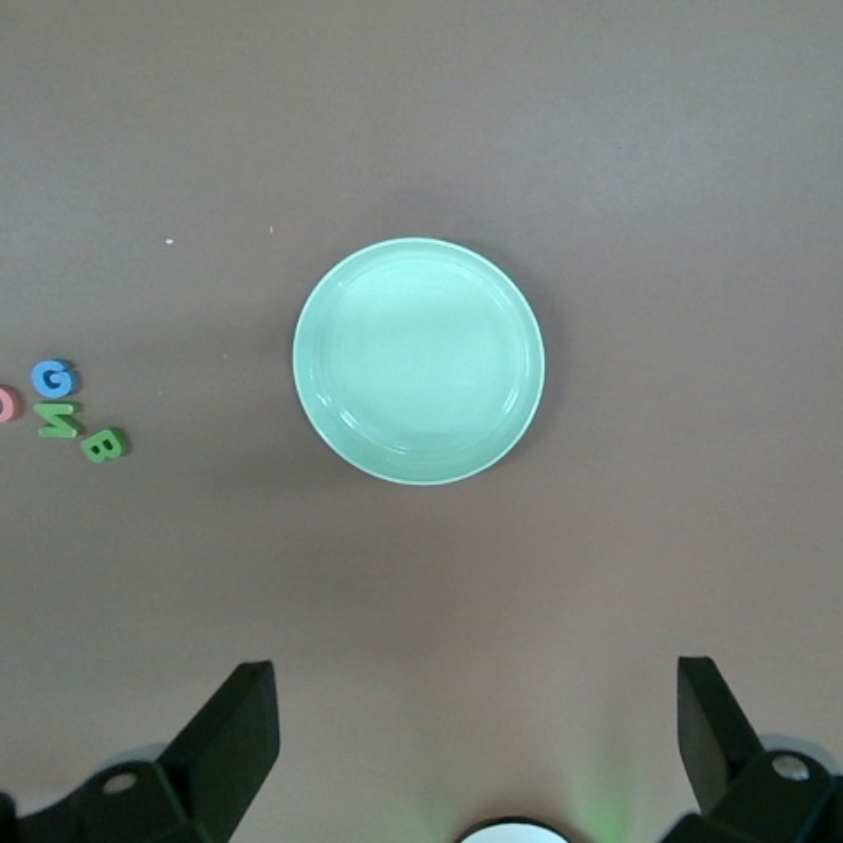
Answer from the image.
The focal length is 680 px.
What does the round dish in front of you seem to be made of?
It seems to be made of smooth, shiny plastic or glazed ceramic.

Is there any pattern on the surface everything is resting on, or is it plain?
Plain, with a few tiny white specks

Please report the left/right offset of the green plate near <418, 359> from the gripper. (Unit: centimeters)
7.0 centimetres to the left

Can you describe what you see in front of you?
I see a mint-green plate lying on a plain greyish-brown surface, with a few colourful letter shapes in blue, green and pink at the left edge. My two dark gripper fingers show at the bottom corners, and part of a white round object with a dark rim peeks in at the bottom edge.

